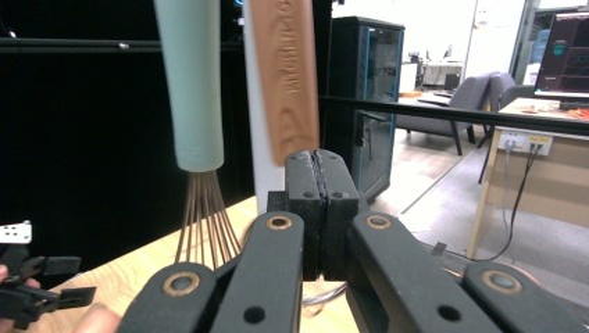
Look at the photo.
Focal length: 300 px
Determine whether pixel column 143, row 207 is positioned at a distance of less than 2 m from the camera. yes
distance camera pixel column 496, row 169 1.33 m or so.
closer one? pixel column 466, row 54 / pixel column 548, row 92 Pixel column 548, row 92, by the look of it.
